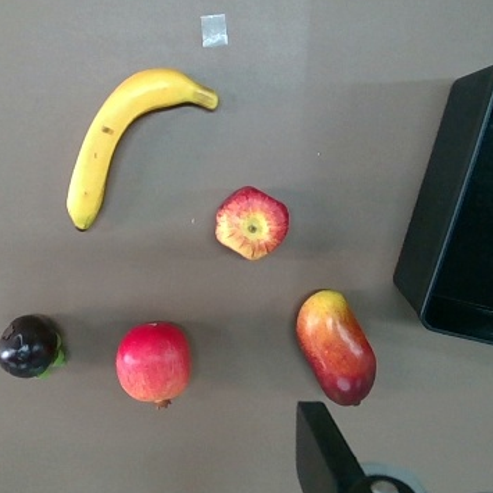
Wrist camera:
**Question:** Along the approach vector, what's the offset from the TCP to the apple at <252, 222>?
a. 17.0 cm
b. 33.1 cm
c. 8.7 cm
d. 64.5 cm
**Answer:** b.

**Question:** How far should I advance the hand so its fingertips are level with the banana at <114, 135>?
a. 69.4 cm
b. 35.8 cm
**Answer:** b.

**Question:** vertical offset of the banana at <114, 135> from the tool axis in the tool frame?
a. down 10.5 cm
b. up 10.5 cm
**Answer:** b.

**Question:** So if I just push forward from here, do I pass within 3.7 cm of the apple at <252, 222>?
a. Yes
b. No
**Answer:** b.

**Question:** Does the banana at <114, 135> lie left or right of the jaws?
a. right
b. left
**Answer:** b.

